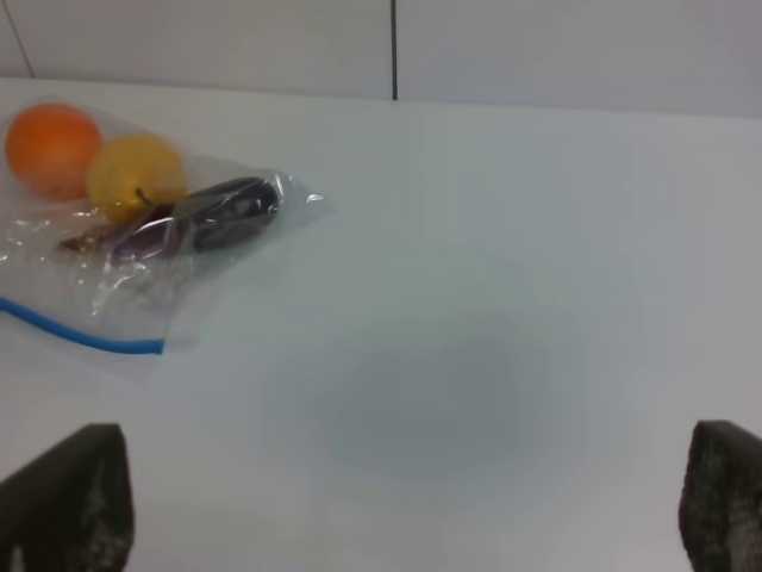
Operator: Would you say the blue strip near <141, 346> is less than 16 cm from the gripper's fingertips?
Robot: No.
